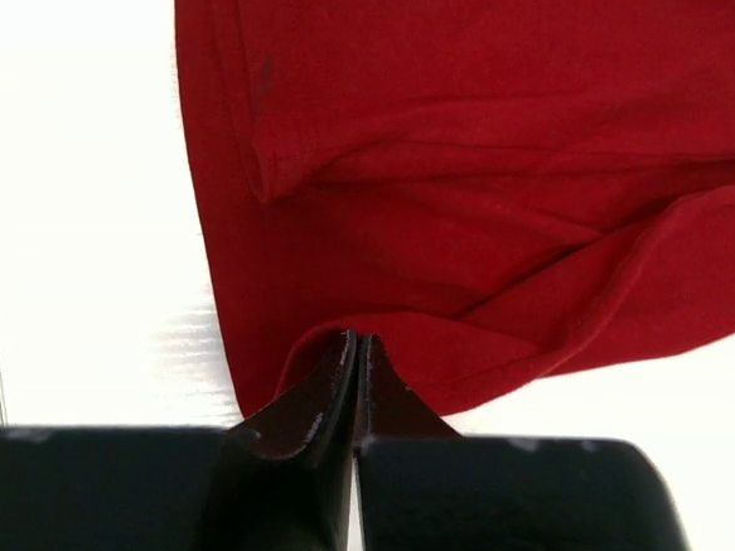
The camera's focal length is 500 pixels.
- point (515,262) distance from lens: 231mm
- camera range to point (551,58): 223mm
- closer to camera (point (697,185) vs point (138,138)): point (138,138)
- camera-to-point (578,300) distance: 228mm
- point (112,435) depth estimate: 34mm
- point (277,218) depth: 210mm
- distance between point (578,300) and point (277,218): 142mm
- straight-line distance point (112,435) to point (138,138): 193mm
